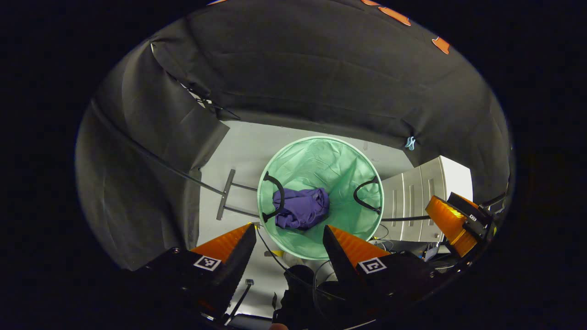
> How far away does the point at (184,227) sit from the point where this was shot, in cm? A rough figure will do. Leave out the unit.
58
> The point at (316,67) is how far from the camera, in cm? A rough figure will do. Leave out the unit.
48
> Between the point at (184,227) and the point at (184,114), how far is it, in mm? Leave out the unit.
706
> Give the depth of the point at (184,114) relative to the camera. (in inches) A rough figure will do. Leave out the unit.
23
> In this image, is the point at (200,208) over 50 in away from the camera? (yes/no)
no
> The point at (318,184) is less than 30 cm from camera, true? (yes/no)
no
